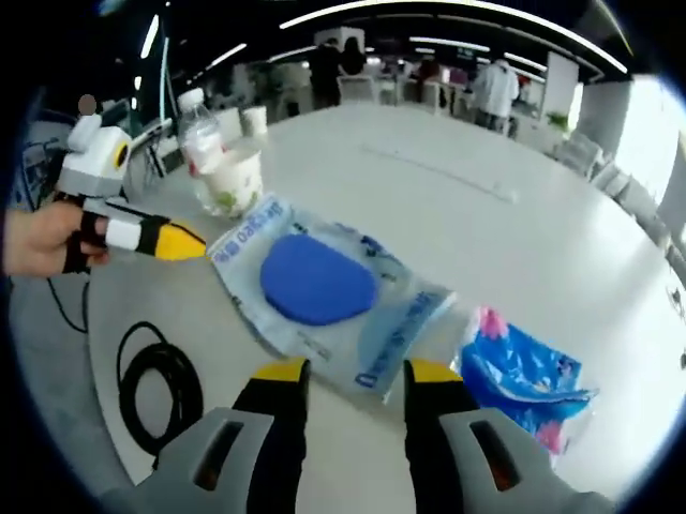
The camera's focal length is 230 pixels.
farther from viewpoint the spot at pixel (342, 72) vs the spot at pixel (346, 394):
the spot at pixel (342, 72)
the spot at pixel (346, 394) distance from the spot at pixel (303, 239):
14 cm
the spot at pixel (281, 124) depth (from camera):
64 cm
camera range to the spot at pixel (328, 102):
274 cm
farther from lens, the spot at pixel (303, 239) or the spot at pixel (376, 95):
the spot at pixel (376, 95)
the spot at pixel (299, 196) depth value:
29 cm
